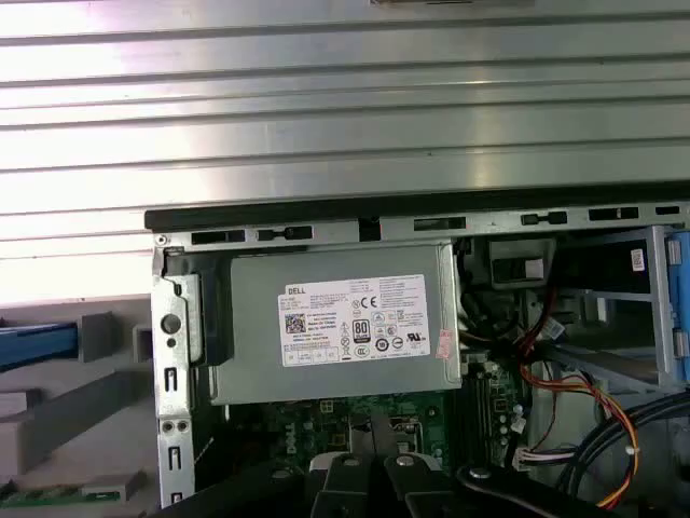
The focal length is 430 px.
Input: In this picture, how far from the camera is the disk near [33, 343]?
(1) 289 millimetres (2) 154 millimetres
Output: (1)
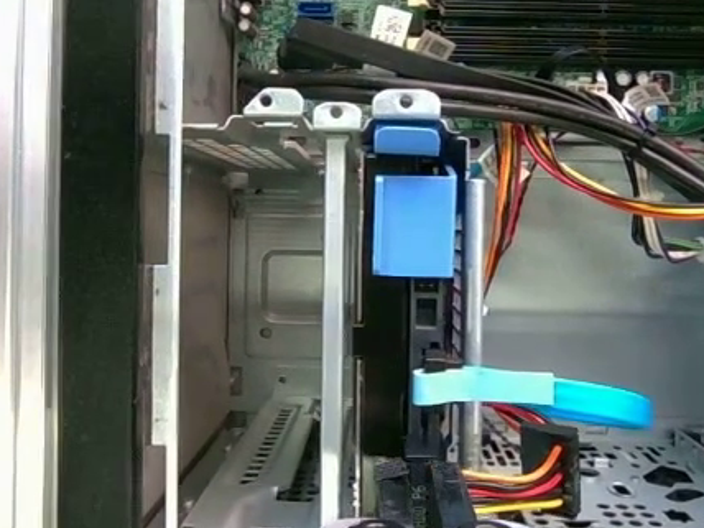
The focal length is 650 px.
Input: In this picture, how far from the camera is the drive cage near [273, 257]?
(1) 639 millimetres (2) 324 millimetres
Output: (2)
